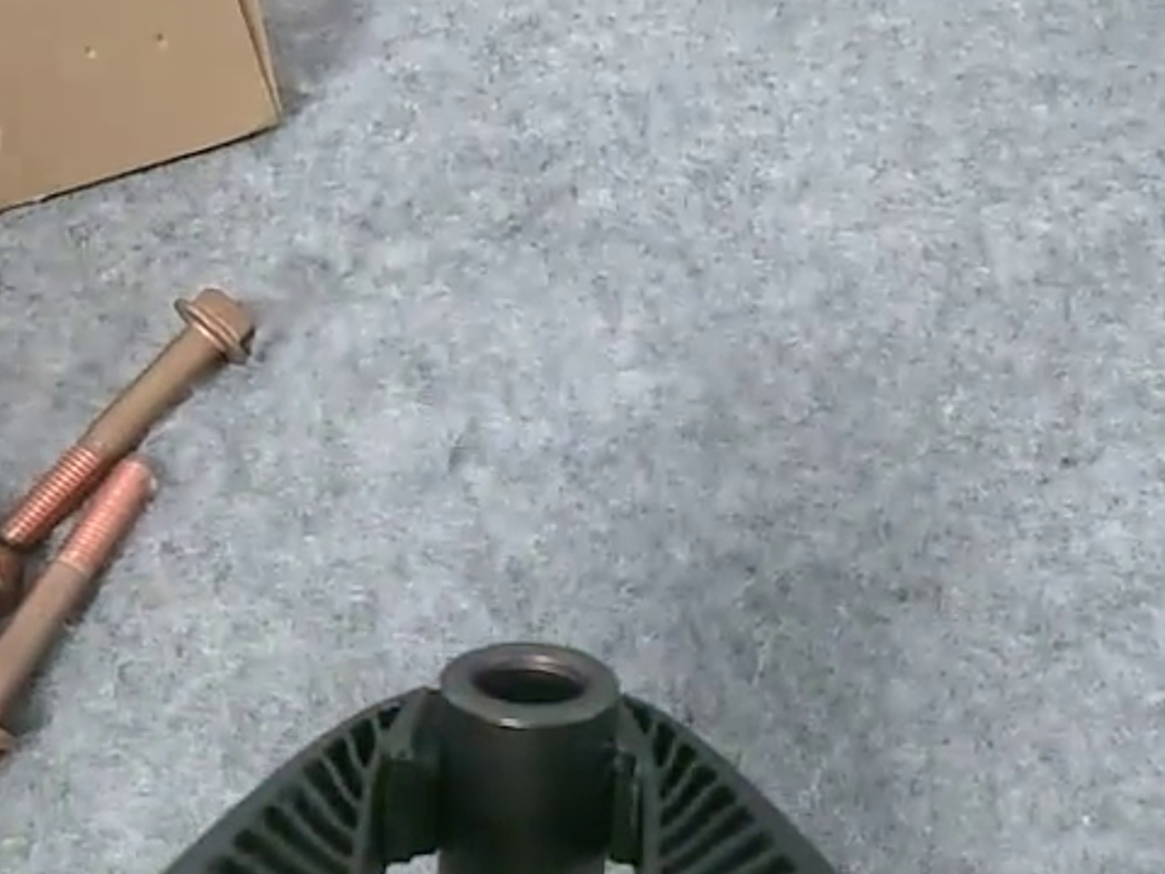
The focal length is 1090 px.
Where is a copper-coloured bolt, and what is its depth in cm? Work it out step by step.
Location: (217, 336)
Edge pixels: (22, 499), (239, 305)
Apparent size = √((239 - 22)² + (499 - 305)²) = 291 px
Physical size ≈ 6.7 cm
Distance from the camera = focal length × physical size / apparent size = 1090 × 6.7 / 291 = 25.1 cm
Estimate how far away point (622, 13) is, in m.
0.320
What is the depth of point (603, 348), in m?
0.276
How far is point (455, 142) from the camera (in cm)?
30.1
